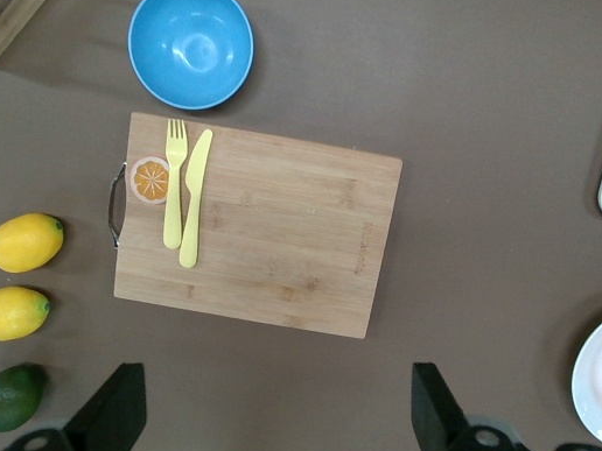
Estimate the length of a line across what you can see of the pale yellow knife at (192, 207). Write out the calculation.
Actual size ≈ 16.6 cm
Edge pixels: (185, 266), (201, 134)
Apparent size = sqrt((201 - 185)^2 + (266 - 134)^2) = 133 px
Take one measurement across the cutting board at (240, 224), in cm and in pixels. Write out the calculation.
Actual size ≈ 32.4 cm
Edge pixels: (126, 204), (384, 249)
Apparent size = sqrt((384 - 126)^2 + (249 - 204)^2) = 262 px
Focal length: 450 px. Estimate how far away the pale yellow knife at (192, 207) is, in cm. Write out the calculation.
Distance = focal length * actual size / apparent size = 450 * 16.6 / 133 = 56.2 cm
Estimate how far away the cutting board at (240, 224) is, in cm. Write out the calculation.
Distance = focal length * actual size / apparent size = 450 * 32.4 / 262 = 55.6 cm
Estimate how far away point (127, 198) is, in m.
0.56
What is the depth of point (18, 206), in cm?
57.1
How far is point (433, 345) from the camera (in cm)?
60.4
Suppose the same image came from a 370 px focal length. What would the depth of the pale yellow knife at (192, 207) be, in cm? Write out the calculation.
Distance = focal length * actual size / apparent size = 370 * 16.6 / 133 = 46.2 cm
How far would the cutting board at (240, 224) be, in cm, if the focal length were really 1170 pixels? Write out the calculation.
Distance = focal length * actual size / apparent size = 1170 * 32.4 / 262 = 144.7 cm
